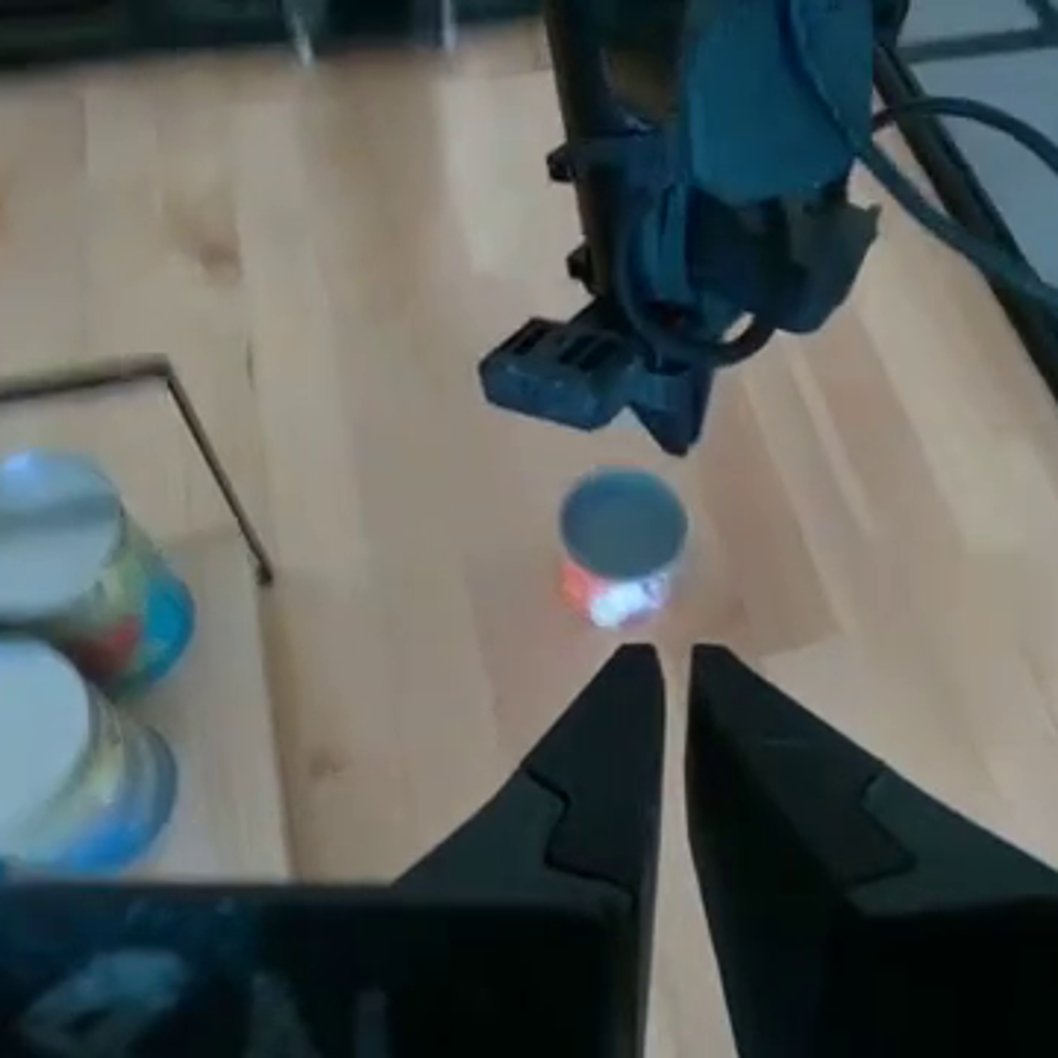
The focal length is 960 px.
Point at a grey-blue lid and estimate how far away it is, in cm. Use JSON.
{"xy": [621, 518], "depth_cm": 46.5}
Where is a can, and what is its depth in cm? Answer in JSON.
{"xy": [51, 568], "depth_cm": 35.1}
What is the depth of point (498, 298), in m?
0.604
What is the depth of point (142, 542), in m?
0.389
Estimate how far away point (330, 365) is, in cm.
57.0
